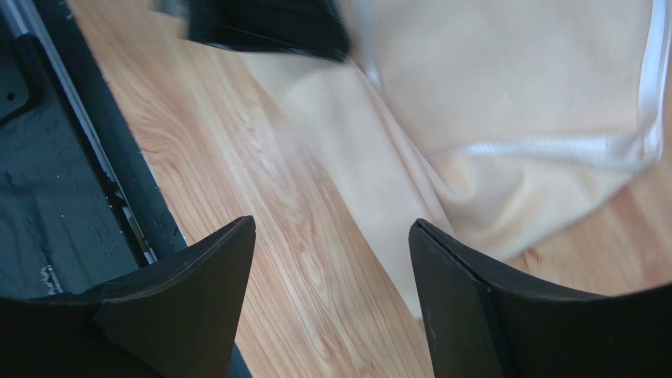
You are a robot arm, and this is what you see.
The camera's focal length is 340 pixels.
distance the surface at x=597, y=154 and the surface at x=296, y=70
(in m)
0.194
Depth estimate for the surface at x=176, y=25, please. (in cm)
23.8
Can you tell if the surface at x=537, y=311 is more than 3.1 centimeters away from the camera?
yes
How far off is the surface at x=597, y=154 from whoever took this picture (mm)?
205
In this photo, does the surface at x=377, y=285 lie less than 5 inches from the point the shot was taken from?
no
